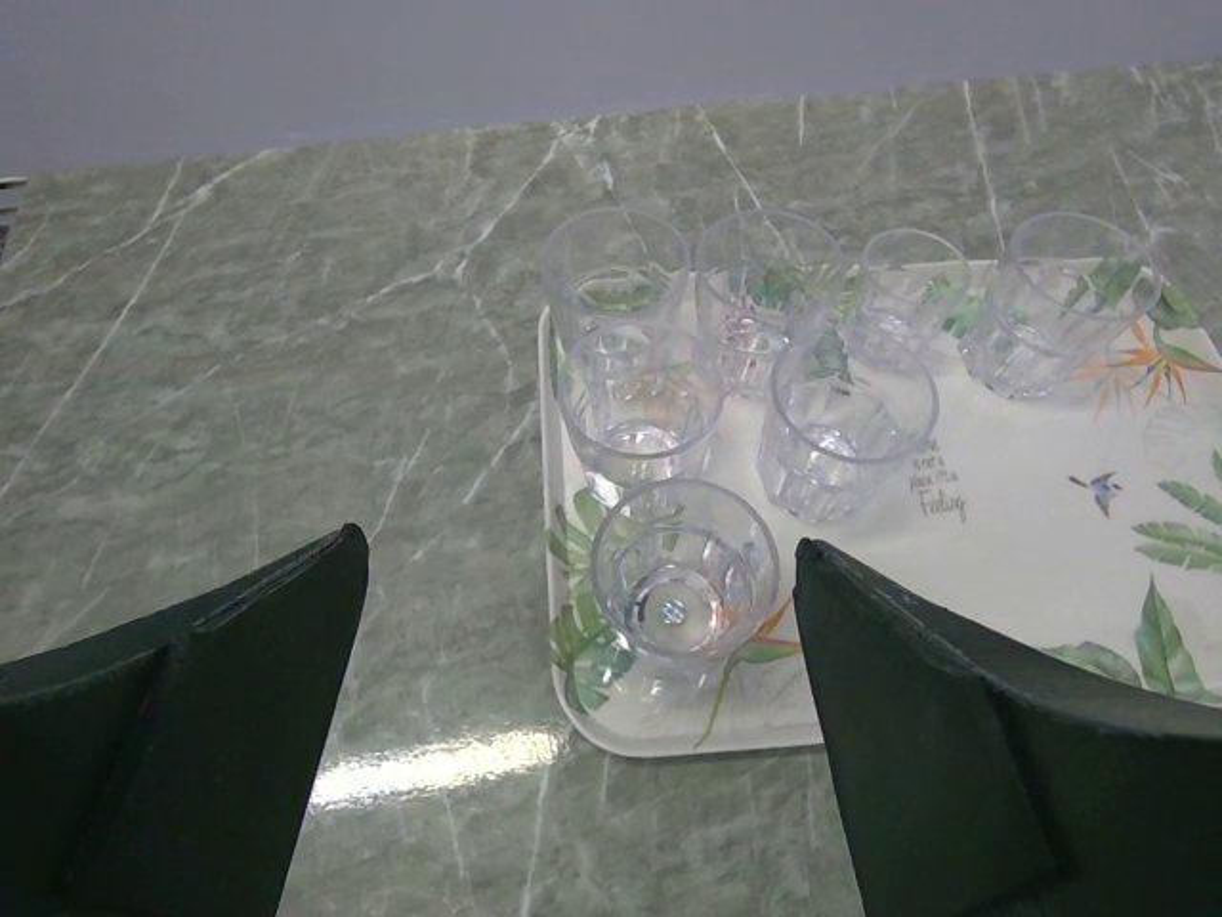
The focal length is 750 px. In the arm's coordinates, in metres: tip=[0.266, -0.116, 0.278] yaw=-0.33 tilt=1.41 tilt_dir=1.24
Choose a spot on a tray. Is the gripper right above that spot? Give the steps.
Tray: pixel (1070, 554)
Going straight down, the gripper lands at: (573, 763)
Error right in the picture ≈ 0.283 m
Error up in the picture ≈ 0.117 m
Picture right, in the arm's axes = (cos(yaw), sin(yaw)) = (cos(-0.33), sin(-0.33)) = (0.946, -0.324)
Picture up, in the arm's axes = (-sin(yaw), cos(yaw)) = (0.324, 0.946)
Move = error right · picture right + error up · picture up = 0.283 · (0.946, -0.324) + 0.117 · (0.324, 0.946) = (0.306, 0.019) m
New position = tip + move = (0.266, -0.116) + (0.306, 0.019) = (0.572, -0.097) m
Length of the move = √(0.306² + 0.019²) = 0.307 m
Lined up (within 0.02 m)? 0.307 ≥ 0.02, so no
